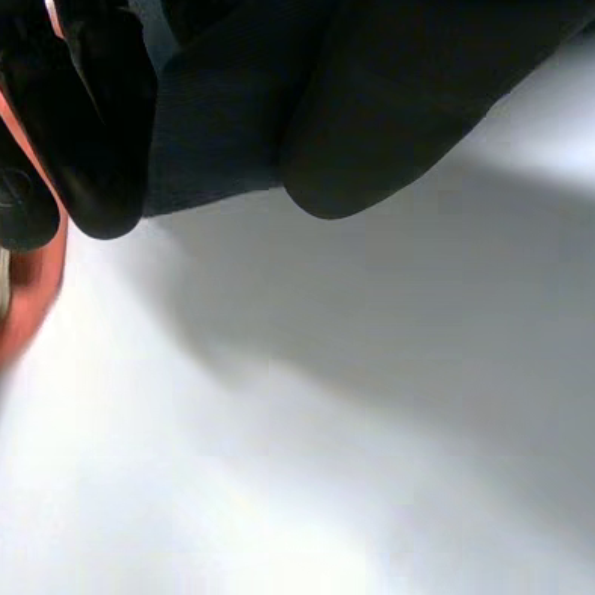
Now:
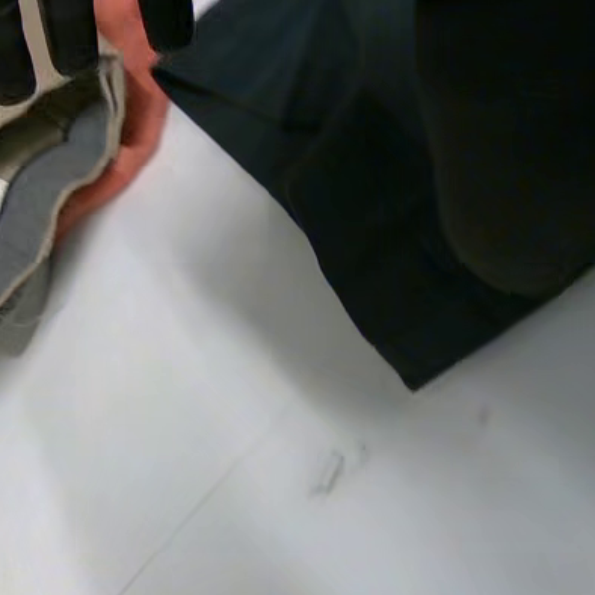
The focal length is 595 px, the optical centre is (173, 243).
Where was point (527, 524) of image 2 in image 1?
out of view
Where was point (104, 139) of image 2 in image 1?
out of view
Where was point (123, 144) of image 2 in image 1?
[17, 284]
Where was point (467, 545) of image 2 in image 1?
out of view
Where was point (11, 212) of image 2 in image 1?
out of view
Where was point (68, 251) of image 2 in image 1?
out of view
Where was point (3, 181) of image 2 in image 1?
out of view
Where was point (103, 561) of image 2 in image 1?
out of view
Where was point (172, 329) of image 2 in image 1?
[120, 554]
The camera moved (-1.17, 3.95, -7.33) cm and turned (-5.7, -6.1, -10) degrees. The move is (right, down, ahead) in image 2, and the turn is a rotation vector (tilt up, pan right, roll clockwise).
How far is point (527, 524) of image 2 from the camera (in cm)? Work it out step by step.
Match in image 1: out of view, so can't triangulate
Estimated depth ≈ 15.9 cm
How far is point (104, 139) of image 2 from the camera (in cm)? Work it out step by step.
Match in image 1: out of view, so can't triangulate
Estimated depth ≈ 33.4 cm
